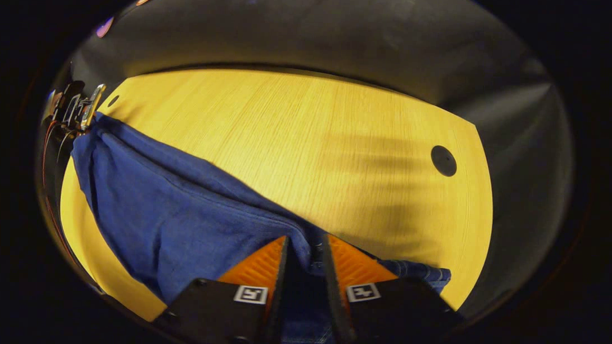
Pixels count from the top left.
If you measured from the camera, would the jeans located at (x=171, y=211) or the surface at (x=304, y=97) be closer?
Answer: the jeans located at (x=171, y=211)
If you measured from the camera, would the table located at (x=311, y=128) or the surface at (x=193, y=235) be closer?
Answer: the surface at (x=193, y=235)
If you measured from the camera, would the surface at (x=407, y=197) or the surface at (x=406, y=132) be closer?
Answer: the surface at (x=407, y=197)
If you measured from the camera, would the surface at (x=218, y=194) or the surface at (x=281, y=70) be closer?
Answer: the surface at (x=218, y=194)
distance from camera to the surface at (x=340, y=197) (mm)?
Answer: 178mm
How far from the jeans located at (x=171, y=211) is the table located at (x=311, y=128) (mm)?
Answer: 206mm
